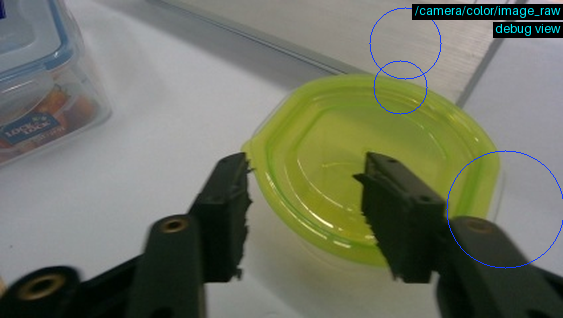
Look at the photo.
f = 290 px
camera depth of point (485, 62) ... 24 centimeters
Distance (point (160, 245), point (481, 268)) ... 6 centimeters
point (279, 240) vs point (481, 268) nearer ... Point (481, 268)
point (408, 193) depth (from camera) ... 7 centimeters
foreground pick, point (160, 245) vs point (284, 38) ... Point (160, 245)
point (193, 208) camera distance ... 7 centimeters
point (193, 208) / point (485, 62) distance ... 27 centimeters
